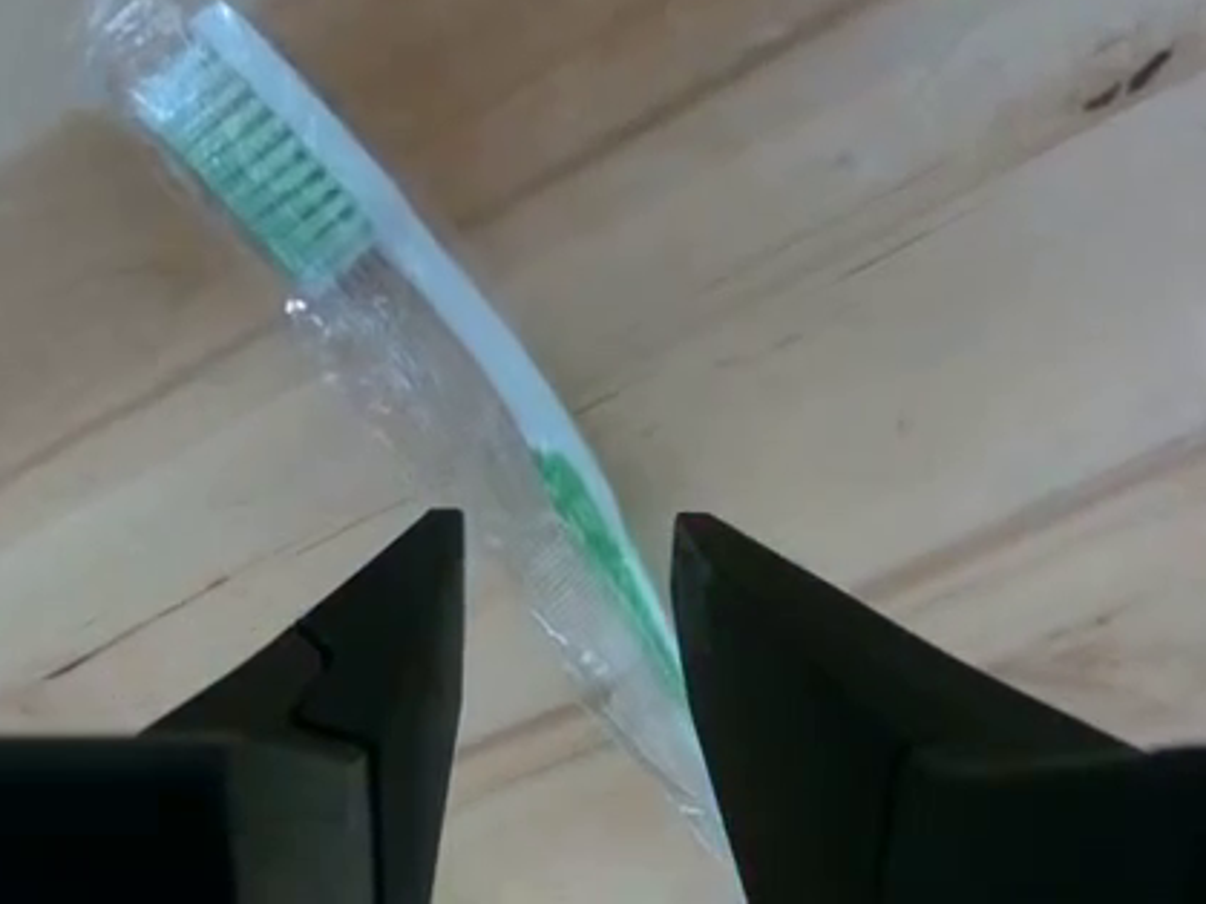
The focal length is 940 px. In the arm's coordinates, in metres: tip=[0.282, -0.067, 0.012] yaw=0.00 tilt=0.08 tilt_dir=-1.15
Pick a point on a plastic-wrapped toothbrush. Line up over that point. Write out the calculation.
Plastic-wrapped toothbrush: pixel (418, 352)
Going straight down, the gripper lands at: (551, 457)
Error right in the picture ≈ -0.018 m
Error up in the picture ≈ 0.015 m
Picture right, in the arm's axes = (cos(yaw), sin(yaw)) = (cos(0.00), sin(0.00)) = (1.000, 0.000)
Picture up, in the arm's axes = (-sin(yaw), cos(yaw)) = (0.000, 1.000)
Move = error right × picture right + error up × picture up = -0.018 × (1.000, 0.000) + 0.015 × (0.000, 1.000) = (-0.018, 0.015) m
New position = tip + move = (0.282, -0.067) + (-0.018, 0.015) = (0.264, -0.052) m
Distance to move = √((-0.018)² + 0.015²) = 0.023 m
Lined up to begin with (within 0.02 m)? 0.023 ≥ 0.02, so no
